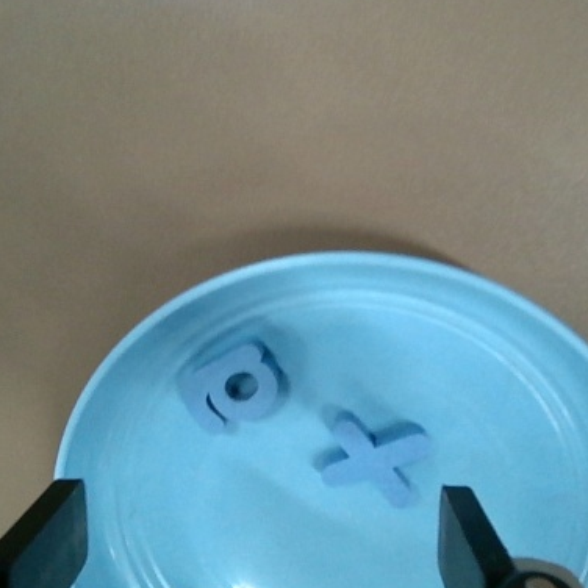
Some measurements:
<question>How far would my fingertips travel in a straight line to get to the rounded letter @ (233,385) (millimetres)? Number only.</question>
<answer>52</answer>
